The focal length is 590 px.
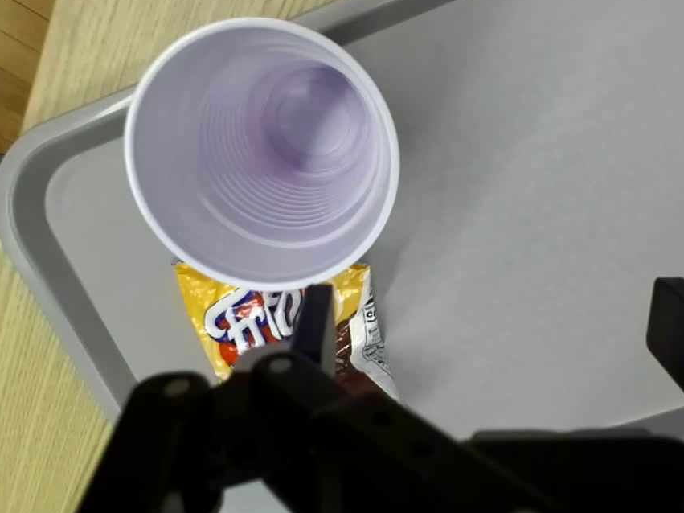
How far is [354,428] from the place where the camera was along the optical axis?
8.9cm

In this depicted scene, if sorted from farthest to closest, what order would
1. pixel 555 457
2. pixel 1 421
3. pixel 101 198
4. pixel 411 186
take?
pixel 1 421 → pixel 101 198 → pixel 411 186 → pixel 555 457

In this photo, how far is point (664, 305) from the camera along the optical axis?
0.478 ft

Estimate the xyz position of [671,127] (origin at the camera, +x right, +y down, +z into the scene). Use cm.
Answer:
(17.0, -6.6, 29.0)

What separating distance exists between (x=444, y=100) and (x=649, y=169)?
114mm

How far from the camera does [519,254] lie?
12.65 inches

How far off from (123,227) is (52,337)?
91 mm

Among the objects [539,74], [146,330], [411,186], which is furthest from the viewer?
[146,330]

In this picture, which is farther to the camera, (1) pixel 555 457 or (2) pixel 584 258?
(2) pixel 584 258

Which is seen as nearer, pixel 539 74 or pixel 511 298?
pixel 539 74

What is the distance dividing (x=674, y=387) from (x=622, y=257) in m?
0.09

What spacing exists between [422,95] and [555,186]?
0.09 metres

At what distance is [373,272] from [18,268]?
7.78 inches

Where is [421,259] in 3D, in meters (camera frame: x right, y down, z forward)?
(0.045, 0.002, 0.329)

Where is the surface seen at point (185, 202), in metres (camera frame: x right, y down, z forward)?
(-0.059, -0.021, 0.227)

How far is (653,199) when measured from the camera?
0.30 metres

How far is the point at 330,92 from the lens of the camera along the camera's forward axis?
0.30 m

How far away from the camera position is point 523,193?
30.9 cm

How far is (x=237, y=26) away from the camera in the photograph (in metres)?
0.18

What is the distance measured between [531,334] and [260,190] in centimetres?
17.7

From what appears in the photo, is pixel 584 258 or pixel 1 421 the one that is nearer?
pixel 584 258

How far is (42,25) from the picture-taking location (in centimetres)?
102.7

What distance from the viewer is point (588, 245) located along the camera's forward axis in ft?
1.03
